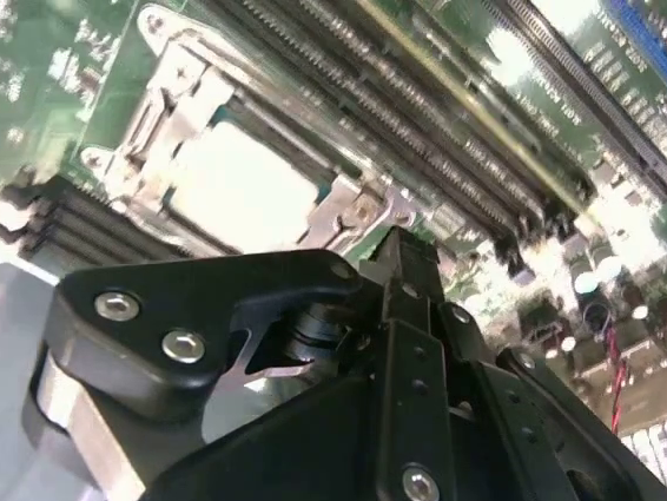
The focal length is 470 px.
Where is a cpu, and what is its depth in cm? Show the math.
Position in the image: (240, 190)
Edges: (180, 152), (301, 232)
Size in the image = √((301 - 180)² + (232 - 152)²) = 145 px
True size ≈ 4.8 cm
Distance from the camera = focal length × true size / size in the image = 470 × 4.8 / 145 = 15.6 cm
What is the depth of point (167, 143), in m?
0.151
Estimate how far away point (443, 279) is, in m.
0.186
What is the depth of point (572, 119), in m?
0.140
